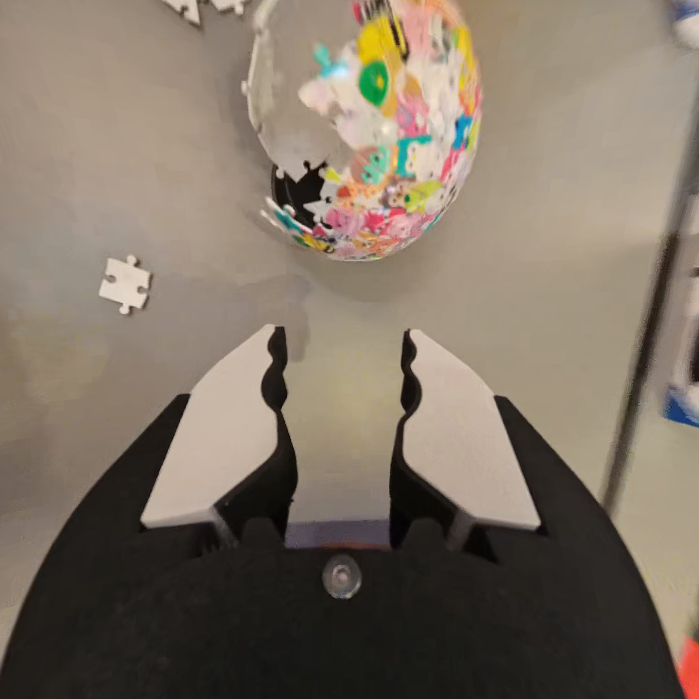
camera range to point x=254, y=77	0.141 m
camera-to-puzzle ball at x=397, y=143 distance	0.126 m
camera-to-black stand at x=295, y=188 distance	0.146 m
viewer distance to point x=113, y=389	0.225 m
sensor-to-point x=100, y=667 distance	0.039 m
